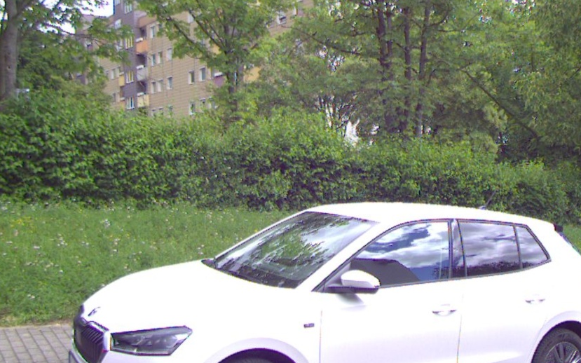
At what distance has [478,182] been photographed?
48.9 ft

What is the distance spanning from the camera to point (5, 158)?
9757 mm

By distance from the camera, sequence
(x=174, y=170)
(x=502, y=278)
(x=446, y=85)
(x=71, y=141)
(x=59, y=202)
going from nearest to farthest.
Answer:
(x=502, y=278) < (x=59, y=202) < (x=71, y=141) < (x=174, y=170) < (x=446, y=85)

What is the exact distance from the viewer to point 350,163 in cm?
1332

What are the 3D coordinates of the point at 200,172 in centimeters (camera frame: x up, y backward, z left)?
(13, -1156, 148)

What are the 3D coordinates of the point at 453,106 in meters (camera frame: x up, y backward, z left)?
(2.72, -26.22, -6.28)

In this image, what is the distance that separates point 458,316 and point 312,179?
8.39 metres

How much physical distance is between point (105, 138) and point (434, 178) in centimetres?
699

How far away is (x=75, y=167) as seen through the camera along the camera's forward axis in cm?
1036

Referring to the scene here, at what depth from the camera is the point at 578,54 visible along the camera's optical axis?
818 cm

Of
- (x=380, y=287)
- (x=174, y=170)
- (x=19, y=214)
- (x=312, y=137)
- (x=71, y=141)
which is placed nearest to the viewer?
(x=380, y=287)

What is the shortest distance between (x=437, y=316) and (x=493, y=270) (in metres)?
0.65

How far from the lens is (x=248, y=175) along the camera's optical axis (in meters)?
12.1

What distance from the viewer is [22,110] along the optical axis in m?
9.86

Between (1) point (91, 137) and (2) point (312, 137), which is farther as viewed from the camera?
(2) point (312, 137)

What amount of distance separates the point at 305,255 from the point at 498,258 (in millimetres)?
1495

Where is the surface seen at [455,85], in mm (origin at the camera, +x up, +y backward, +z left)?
(2964, -22212, -5354)

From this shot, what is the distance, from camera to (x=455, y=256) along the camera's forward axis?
462 cm

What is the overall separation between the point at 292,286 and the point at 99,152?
6.97 meters

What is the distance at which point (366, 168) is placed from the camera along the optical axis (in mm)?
13450

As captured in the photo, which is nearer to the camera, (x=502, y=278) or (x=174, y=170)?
(x=502, y=278)

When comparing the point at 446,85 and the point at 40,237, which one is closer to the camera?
the point at 40,237

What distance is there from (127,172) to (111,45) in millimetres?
2967
